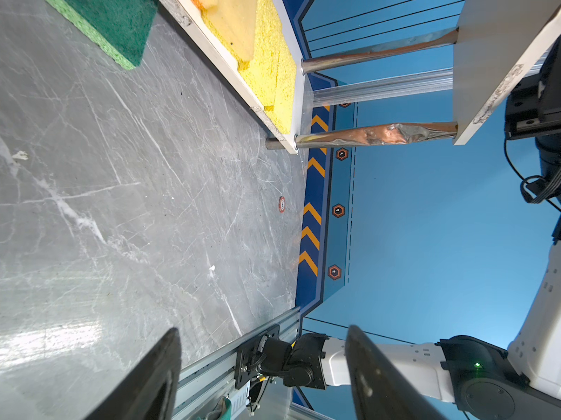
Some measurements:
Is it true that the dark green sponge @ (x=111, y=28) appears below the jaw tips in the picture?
no
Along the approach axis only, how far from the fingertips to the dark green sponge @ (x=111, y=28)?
17.4cm
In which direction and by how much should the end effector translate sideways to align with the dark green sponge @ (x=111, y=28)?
left by 12.2cm
